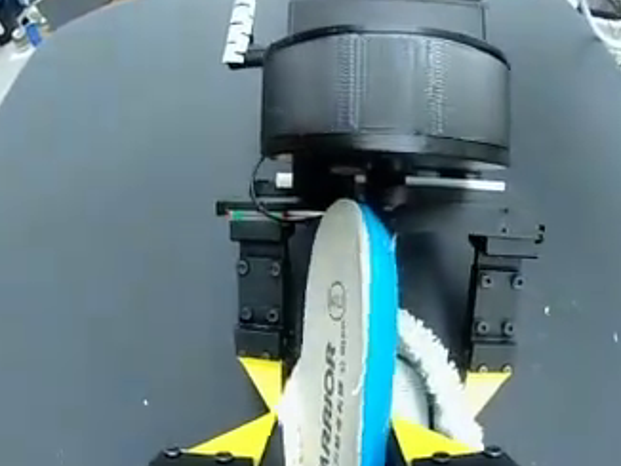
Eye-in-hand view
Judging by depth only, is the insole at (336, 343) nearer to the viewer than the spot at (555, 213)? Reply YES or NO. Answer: YES.
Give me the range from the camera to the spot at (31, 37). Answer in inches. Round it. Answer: 46 in.
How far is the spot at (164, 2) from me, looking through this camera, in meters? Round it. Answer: 0.40 m.
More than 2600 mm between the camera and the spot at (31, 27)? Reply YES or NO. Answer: NO.
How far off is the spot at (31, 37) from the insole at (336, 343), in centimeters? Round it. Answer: 176 cm.
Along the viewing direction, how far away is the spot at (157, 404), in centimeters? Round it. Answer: 19 cm.
